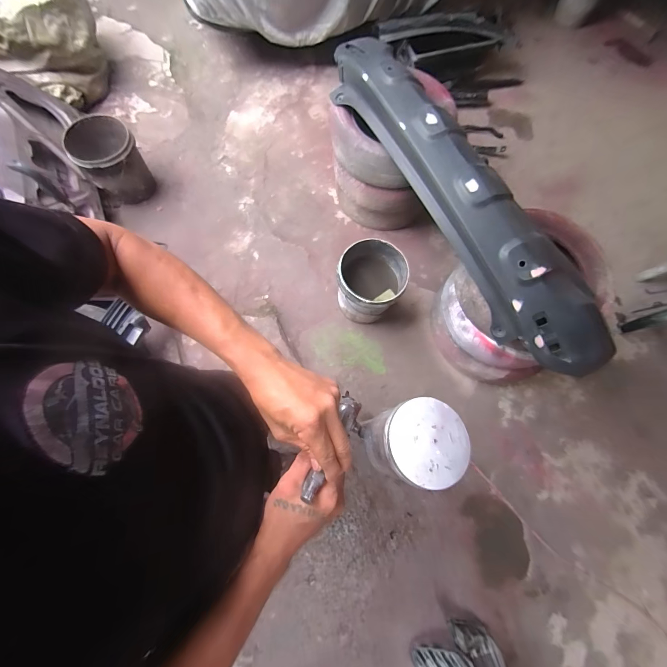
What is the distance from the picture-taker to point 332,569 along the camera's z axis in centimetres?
119.5

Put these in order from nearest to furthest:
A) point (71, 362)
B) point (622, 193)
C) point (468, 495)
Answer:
point (71, 362) < point (468, 495) < point (622, 193)

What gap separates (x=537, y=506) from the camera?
134.2 cm

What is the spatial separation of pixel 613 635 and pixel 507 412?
935 millimetres

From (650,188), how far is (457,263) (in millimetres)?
1384

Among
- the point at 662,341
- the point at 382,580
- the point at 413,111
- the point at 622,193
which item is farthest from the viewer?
the point at 622,193

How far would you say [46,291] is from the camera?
0.222 metres

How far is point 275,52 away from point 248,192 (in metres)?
1.013

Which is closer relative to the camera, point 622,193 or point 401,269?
point 401,269

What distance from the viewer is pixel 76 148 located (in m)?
1.498

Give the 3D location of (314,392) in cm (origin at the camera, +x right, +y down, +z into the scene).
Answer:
(-1.9, 6.2, 30.6)

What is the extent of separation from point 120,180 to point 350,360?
1483 mm

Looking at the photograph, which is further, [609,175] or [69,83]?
[609,175]

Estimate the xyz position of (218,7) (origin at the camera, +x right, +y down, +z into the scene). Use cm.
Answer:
(-59.3, -168.7, 151.9)

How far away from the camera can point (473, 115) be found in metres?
1.869

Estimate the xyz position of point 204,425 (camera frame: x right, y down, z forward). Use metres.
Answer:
(-0.173, 0.123, 0.392)

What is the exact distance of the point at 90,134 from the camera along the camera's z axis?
1.446m

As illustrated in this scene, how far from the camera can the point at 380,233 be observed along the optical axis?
1.645 metres

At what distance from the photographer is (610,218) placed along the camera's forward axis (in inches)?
70.05

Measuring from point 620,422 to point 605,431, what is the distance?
0.085 metres

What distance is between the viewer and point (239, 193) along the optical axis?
1.676 m

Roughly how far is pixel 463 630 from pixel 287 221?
2036 millimetres

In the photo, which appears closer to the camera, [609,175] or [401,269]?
[401,269]
